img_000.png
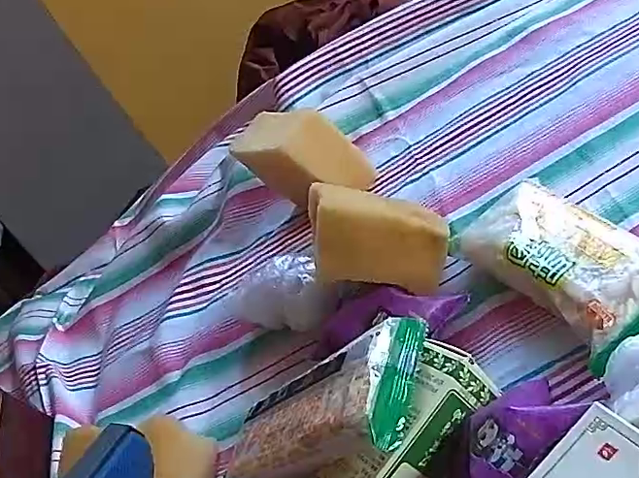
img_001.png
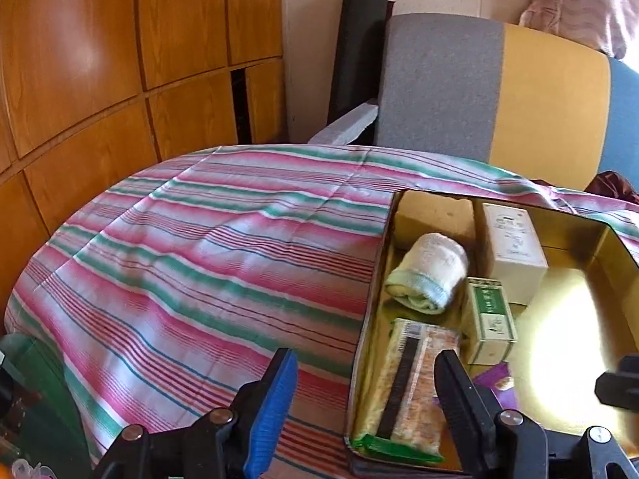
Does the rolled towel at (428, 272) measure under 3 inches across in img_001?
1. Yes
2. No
1. Yes
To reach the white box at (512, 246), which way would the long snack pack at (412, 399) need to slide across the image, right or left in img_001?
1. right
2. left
1. right
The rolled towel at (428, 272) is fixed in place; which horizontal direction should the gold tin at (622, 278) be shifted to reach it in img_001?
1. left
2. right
1. left
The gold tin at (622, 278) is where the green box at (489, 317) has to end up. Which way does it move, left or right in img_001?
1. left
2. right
2. right
